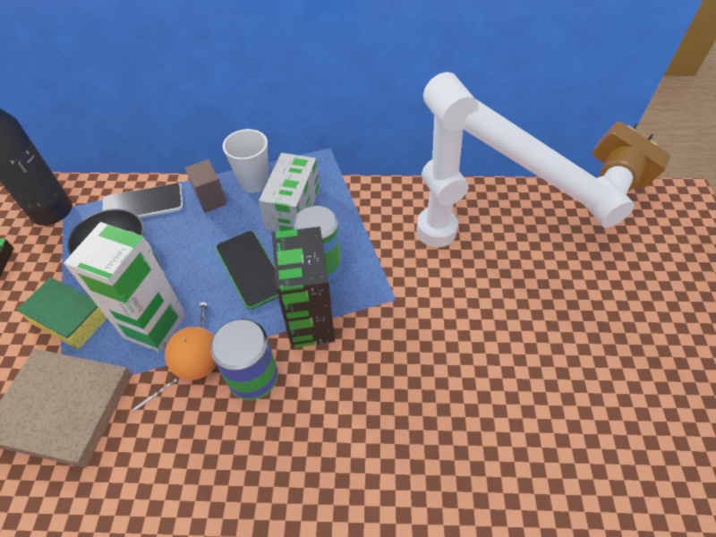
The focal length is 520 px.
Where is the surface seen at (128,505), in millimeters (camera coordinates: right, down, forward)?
(-292, 302, 664)

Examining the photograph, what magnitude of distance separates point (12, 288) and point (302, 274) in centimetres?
53.7

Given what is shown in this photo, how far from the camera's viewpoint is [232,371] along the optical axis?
662mm

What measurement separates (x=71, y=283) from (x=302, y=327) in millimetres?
420

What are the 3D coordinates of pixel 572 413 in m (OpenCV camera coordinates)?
(0.298, 0.201, 0.726)

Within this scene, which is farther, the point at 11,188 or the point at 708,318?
the point at 11,188

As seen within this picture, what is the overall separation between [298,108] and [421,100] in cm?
29.5

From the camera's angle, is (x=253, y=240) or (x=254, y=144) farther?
(x=254, y=144)

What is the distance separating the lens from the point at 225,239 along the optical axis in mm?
916

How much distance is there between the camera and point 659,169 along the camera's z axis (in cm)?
83.1

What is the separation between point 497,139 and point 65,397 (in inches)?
27.14

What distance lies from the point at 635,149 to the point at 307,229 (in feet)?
1.77

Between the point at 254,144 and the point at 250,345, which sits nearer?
the point at 250,345

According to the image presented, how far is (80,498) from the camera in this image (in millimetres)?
670

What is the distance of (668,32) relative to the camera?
3.545ft

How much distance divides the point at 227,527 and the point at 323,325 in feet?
0.93

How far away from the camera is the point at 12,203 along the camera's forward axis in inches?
38.44

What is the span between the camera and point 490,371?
2.505 ft

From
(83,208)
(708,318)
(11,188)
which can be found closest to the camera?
(708,318)

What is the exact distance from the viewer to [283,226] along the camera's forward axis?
909 mm

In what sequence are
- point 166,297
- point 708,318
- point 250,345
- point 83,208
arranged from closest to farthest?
point 250,345, point 166,297, point 708,318, point 83,208

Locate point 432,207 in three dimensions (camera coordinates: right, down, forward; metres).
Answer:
(0.121, -0.099, 0.845)

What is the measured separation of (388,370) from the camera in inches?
30.19
